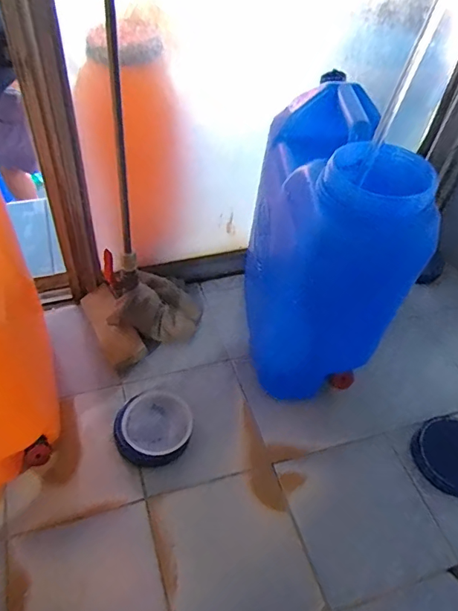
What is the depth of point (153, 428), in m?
0.730
